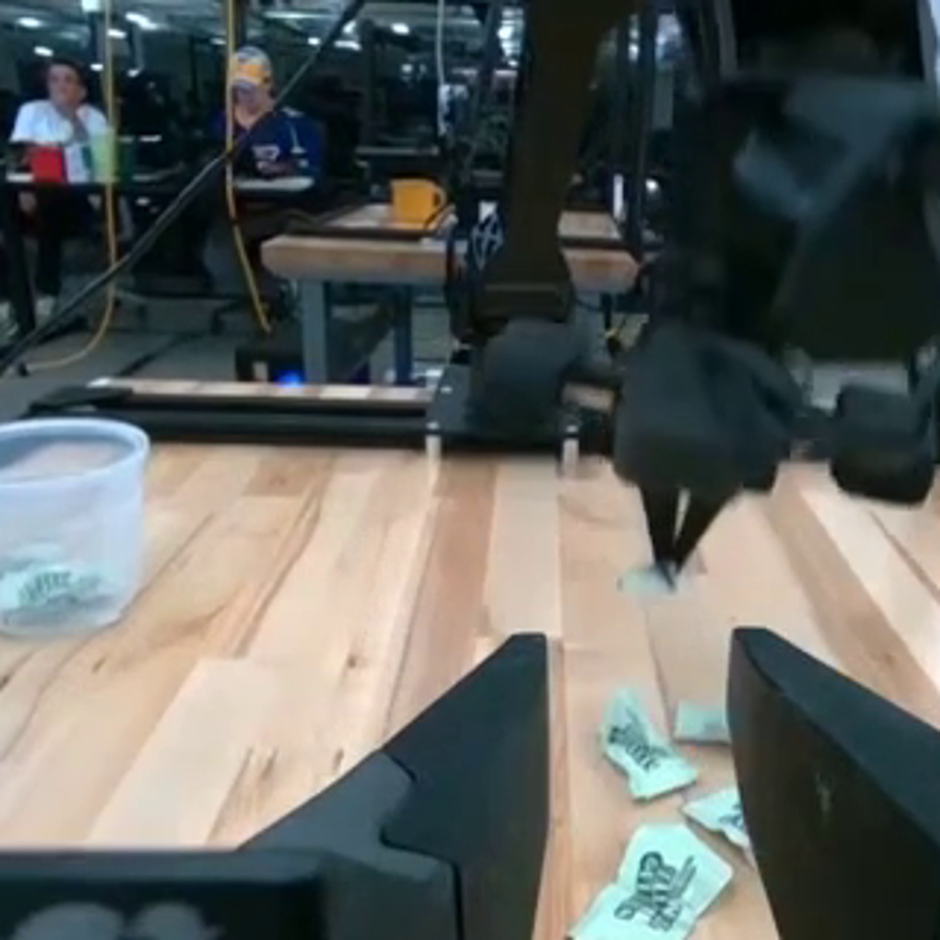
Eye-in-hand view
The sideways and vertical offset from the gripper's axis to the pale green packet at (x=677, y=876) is 2.9 centimeters right and 17.6 centimeters down.
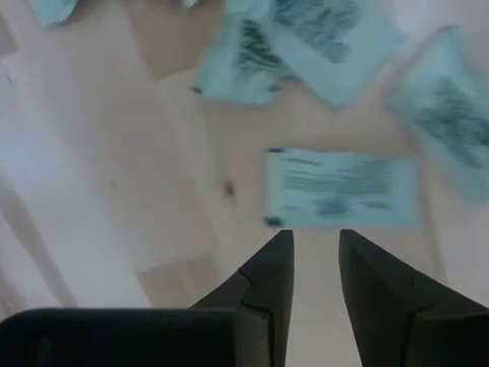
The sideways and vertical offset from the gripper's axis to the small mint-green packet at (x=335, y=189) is 0.9 centimeters right and 0.9 centimeters up.
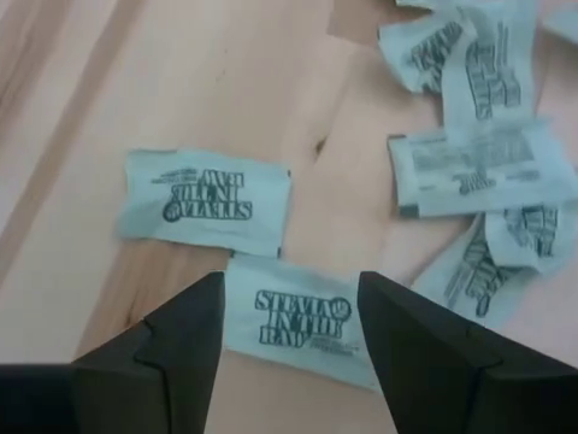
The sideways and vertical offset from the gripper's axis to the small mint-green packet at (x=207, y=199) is 2.8 centimeters left and 1.3 centimeters up.
